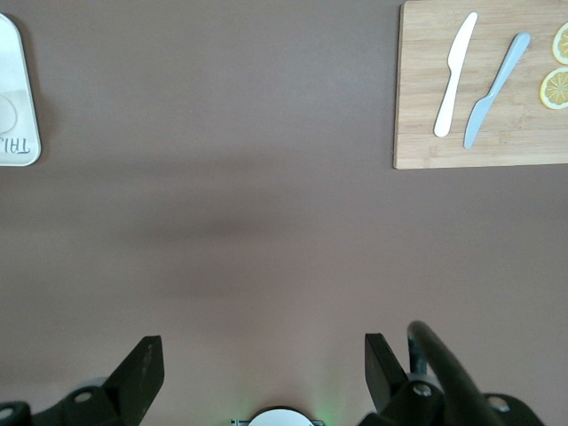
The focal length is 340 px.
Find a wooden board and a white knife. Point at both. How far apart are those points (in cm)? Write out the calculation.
Wooden board: at (521, 132), depth ≈ 53.2 cm
White knife: at (456, 57), depth ≈ 49.9 cm
Offset across the image ≈ 15.6 cm
Depth offset = 53.2 - 49.9 = 3.3 cm
Distance = sqrt(offset across the image^2 + depth offset^2) = sqrt(15.6^2 + 3.3^2) = 15.9 cm
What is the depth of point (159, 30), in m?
0.499
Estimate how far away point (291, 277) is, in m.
0.609
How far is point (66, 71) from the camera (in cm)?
51.4
